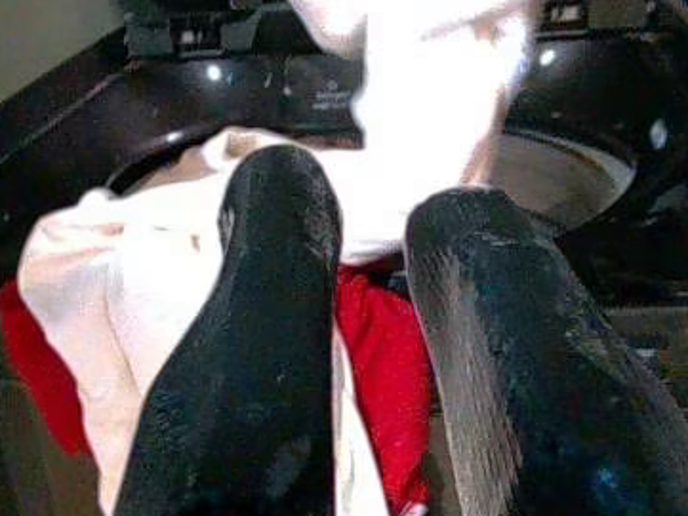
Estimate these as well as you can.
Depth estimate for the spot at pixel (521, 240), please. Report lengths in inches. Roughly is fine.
3 inches
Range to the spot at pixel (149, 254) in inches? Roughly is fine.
15 inches
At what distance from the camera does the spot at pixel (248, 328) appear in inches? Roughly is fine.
3 inches
